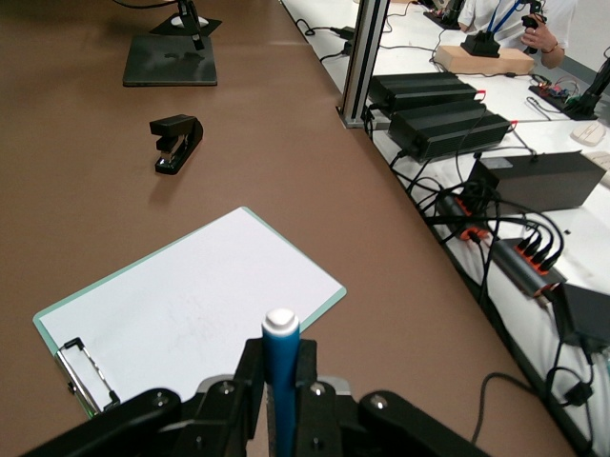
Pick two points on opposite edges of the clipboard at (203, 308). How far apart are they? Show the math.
Real size ≈ 30.9 cm
Endpoints: (67, 379), (304, 256)
Size in the image = √((304 - 67)² + (379 - 256)²) = 267 px
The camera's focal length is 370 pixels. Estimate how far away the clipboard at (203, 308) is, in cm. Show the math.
Depth = focal length × real size / size in the image = 370 × 30.9 / 267 = 42.8 cm
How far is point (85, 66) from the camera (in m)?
0.888
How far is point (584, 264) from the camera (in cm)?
60.0
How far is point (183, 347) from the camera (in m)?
0.411
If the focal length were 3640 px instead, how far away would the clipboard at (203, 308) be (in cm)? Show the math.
Depth = focal length × real size / size in the image = 3640 × 30.9 / 267 = 421.3 cm
